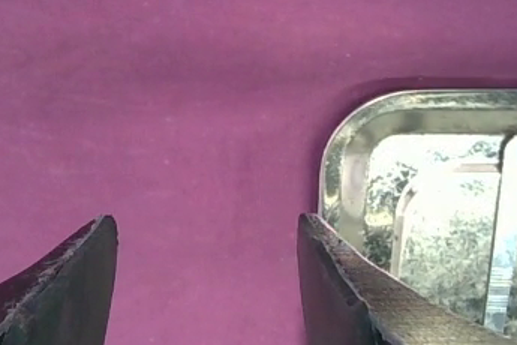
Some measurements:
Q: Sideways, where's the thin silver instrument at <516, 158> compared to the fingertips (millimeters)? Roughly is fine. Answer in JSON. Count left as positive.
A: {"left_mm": -123}
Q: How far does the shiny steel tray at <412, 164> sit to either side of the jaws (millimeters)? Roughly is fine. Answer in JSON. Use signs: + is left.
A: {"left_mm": -80}
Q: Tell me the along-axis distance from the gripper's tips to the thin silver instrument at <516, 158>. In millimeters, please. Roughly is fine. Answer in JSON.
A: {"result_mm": 69}
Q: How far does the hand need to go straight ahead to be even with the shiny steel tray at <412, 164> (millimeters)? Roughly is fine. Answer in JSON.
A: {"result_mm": 68}
